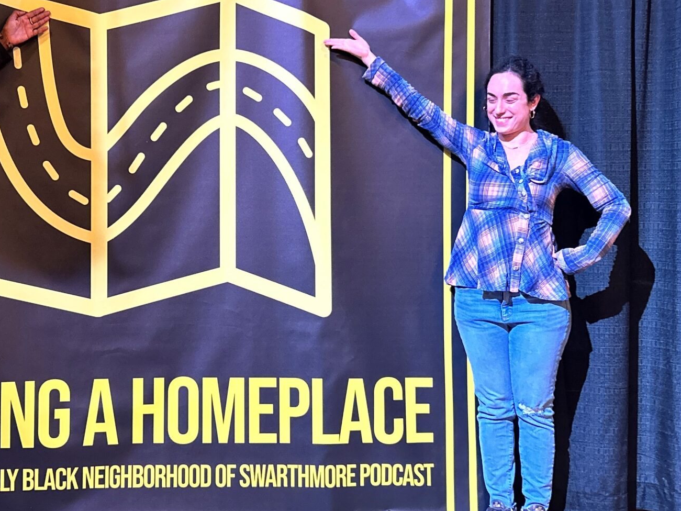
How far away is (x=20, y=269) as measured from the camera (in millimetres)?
2549

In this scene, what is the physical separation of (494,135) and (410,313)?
0.65m

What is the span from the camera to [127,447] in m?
2.65

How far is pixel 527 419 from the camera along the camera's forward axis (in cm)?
274

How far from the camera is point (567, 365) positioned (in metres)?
2.97

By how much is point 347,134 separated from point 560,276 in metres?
0.81

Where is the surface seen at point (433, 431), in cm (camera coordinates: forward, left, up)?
(282, -30, -58)

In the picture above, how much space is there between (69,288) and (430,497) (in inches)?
54.6

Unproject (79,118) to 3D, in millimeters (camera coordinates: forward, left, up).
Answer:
(2555, 855, 449)

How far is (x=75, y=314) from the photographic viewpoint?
2.59 meters

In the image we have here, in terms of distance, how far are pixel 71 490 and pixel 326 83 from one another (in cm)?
158

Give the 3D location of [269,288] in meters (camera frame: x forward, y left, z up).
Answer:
(2.70, 0.24, -0.11)

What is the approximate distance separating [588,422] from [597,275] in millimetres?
501

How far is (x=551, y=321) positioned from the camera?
2662mm

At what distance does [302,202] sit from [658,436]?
1478 millimetres

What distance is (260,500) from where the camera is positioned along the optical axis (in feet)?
8.99

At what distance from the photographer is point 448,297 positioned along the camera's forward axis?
2803 millimetres

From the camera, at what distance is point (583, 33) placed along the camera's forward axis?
2846mm
